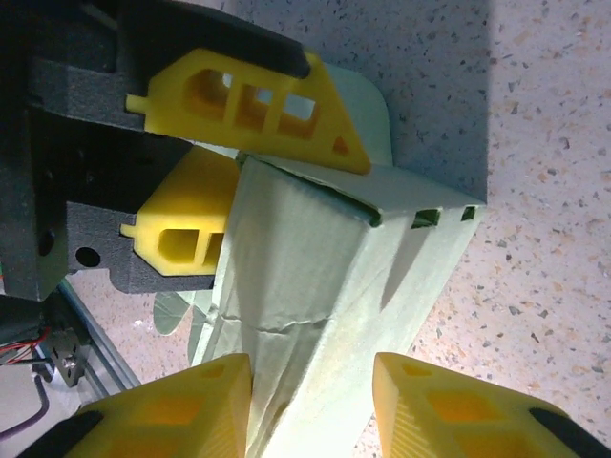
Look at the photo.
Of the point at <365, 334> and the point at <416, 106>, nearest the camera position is the point at <365, 334>.
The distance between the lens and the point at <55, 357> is 0.41 m.
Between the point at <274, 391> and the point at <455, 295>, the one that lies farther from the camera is the point at <455, 295>.
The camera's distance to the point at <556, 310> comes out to 0.14 m.
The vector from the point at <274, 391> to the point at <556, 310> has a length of 0.11 m.
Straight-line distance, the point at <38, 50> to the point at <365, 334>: 0.10 m.
